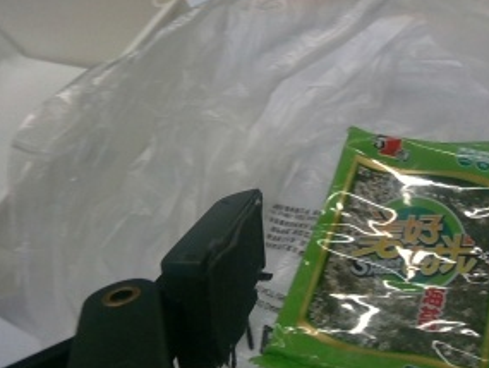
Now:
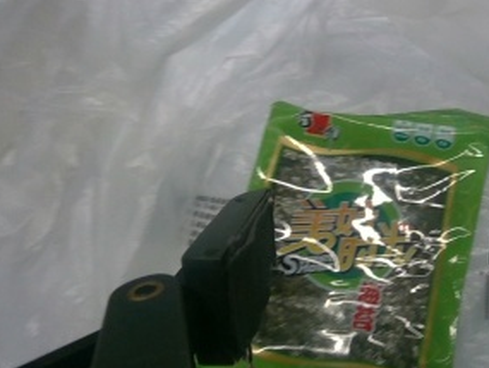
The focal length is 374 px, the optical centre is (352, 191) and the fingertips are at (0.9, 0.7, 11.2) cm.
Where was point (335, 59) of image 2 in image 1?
[401, 94]
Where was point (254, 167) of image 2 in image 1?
[330, 181]
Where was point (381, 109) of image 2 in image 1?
[443, 138]
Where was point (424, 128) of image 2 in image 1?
[486, 155]
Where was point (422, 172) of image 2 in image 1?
[482, 193]
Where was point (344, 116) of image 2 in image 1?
[413, 141]
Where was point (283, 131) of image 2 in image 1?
[360, 151]
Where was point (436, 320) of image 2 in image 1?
out of view
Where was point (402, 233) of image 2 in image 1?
[464, 245]
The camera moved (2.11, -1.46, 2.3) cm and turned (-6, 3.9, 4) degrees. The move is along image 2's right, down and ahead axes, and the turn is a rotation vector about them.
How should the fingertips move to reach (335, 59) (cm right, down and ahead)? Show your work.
In image 1: (401, 94)
Lens distortion: small
With the camera's turn undone = (401, 94) rotated by (6, -3.9, -4) degrees = (368, 49)
Disparity in x = 368 - 335 = 33 px
Pixels from centre = 368 - 352 = 16 px
Depth = (focal length * move right - pixels from centre * move ahead) / disparity = (374 * 2.11 - 16 * 2.3) / 33 = (789.14 - 36.8) / 33 = 752.34 / 33 = 22.8 cm
Right of the camera = (x - centre x) * depth / focal length = (335 - 352) * 22.8 / 374 = -1.0 cm
Down from the camera = (y - centre y) * depth / focal length = (59 - 191) * 22.8 / 374 = -8.0 cm
Offset = (right, down, depth) - fingertips = (-1.0, -8.0, 22.8) - (0.9, 0.7, 11.2) = (-1.9, -8.7, 11.6) cm
Between the fingers? no
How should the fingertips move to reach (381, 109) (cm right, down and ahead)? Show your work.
In image 1: (443, 138)
Lens distortion: small
With the camera's turn undone = (443, 138) rotated by (6, -3.9, -4) degrees = (413, 93)
Disparity in x = 413 - 381 = 32 px
Pixels from centre = 413 - 352 = 61 px
Depth = (focal length * move right - pixels from centre * move ahead) / disparity = (374 * 2.11 - 61 * 2.3) / 32 = (789.14 - 140.3) / 32 = 648.84 / 32 = 20.3 cm
Right of the camera = (x - centre x) * depth / focal length = (381 - 352) * 20.3 / 374 = 1.6 cm
Down from the camera = (y - centre y) * depth / focal length = (109 - 191) * 20.3 / 374 = -4.5 cm
Offset = (right, down, depth) - fingertips = (1.6, -4.5, 20.3) - (0.9, 0.7, 11.2) = (0.7, -5.2, 9.1) cm
Between the fingers? no
